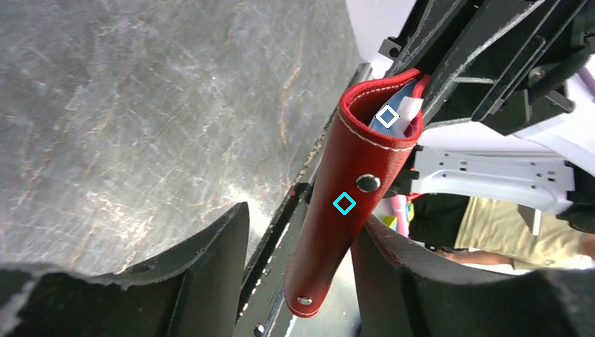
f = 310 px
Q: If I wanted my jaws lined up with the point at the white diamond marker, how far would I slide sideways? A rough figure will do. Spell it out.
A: Three centimetres right
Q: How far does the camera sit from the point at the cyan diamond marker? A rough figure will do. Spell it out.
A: Ten centimetres
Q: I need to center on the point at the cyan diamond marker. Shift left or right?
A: Right
